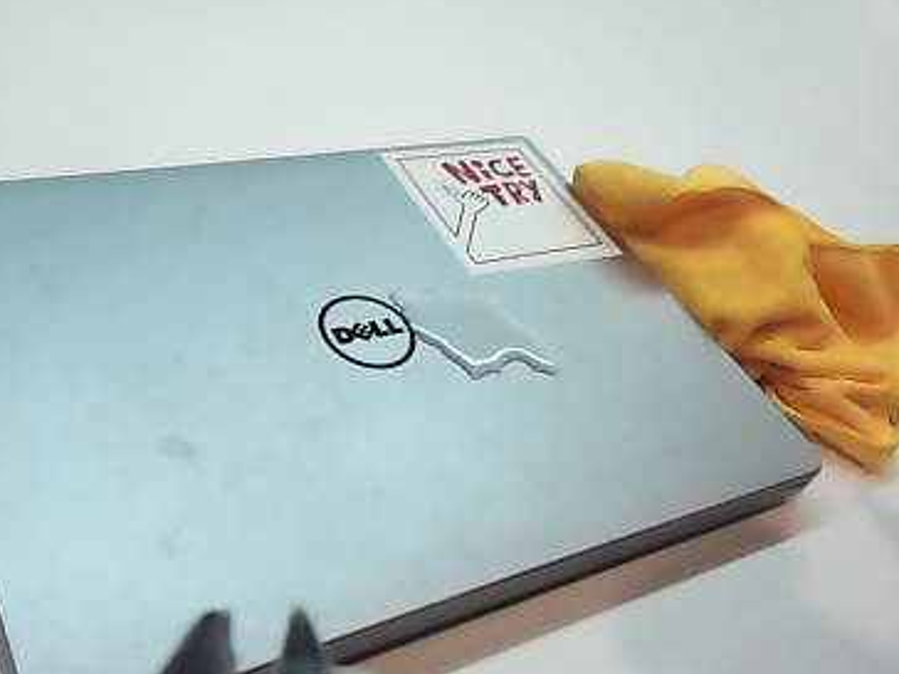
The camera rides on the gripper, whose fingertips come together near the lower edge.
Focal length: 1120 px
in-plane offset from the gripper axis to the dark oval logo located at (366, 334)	right: 6 mm, down: 179 mm
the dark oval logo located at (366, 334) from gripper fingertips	348 mm
